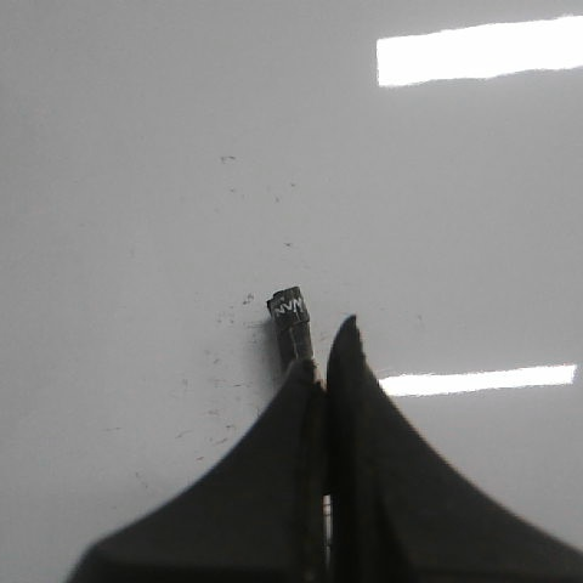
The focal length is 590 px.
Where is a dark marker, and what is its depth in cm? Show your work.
Pixel: (290, 318)
Endpoints: (275, 330), (308, 322)
Span in the image = √((308 − 275)² + (330 − 322)²) = 34 px
True span ≈ 1.8 cm
Depth = focal length × true span ÷ span in the image = 590 × 1.8 ÷ 34 = 31.2 cm
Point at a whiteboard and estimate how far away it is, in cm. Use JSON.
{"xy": [125, 182], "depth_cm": 37.2}
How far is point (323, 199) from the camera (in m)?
0.368
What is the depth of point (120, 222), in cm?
36.5
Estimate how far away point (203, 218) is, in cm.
36.6
